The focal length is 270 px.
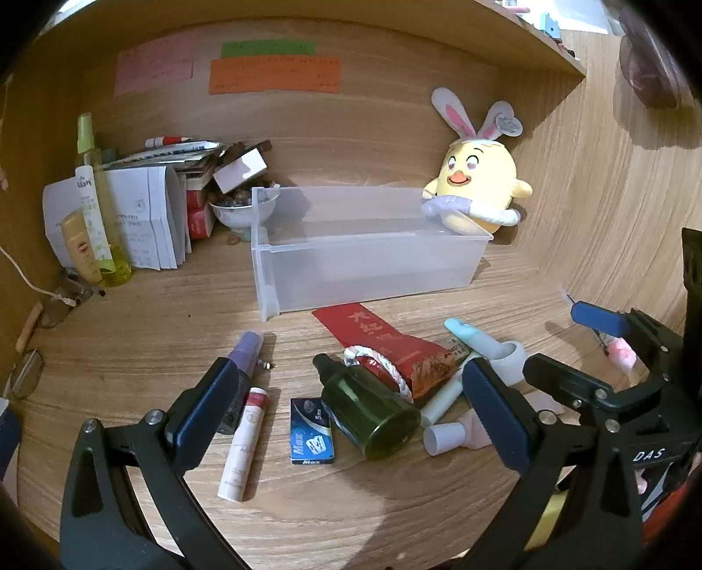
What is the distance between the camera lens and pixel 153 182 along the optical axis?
0.719 feet

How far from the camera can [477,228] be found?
29.7 centimetres

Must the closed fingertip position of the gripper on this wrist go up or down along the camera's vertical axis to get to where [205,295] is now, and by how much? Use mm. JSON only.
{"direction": "up", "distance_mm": 22}

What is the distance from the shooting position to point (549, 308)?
302mm

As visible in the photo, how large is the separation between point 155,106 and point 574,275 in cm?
71.3

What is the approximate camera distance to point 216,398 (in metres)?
0.08

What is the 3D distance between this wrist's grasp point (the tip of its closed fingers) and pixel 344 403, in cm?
3.7

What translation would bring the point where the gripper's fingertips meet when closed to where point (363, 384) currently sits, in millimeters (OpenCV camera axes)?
(7, 24, 18)

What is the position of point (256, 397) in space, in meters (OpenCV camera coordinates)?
(-0.064, 0.077, 0.163)

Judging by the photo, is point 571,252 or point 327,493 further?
point 571,252

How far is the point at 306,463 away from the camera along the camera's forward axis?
0.458ft

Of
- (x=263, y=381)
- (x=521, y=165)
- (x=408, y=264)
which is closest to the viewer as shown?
(x=263, y=381)

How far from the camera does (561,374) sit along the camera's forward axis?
96mm

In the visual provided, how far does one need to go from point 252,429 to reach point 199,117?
42.5cm

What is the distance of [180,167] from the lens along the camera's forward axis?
243mm

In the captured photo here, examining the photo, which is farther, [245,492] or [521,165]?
[521,165]

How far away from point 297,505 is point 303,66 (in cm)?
50.9

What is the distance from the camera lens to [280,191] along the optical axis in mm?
325

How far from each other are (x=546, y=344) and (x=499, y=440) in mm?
251

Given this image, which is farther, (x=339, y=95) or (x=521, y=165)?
(x=521, y=165)

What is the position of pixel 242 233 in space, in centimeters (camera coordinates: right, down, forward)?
(-15.4, -7.1, 35.8)

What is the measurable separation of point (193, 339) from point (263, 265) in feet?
0.32

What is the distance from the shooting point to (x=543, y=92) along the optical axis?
28.4cm

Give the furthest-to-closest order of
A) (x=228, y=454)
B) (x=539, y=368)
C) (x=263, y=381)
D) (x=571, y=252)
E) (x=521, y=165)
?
(x=521, y=165), (x=571, y=252), (x=263, y=381), (x=228, y=454), (x=539, y=368)

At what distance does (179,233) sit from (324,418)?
0.904 feet

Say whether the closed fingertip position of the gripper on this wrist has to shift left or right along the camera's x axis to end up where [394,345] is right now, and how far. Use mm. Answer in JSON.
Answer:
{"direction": "right", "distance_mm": 33}

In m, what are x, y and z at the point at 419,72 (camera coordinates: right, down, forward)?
(0.120, -0.370, 0.355)
